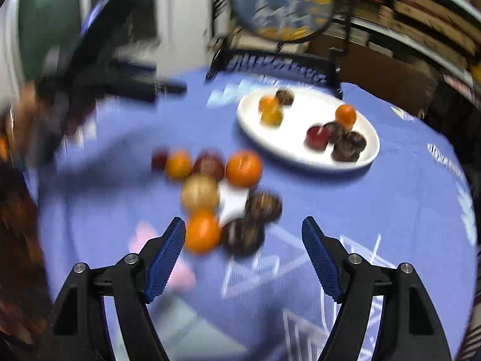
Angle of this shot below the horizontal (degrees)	48°
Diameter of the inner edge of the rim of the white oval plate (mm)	237 millimeters
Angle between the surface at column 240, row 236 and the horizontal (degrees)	20°
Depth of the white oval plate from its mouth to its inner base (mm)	30 millimeters
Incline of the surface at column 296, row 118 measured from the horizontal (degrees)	1°
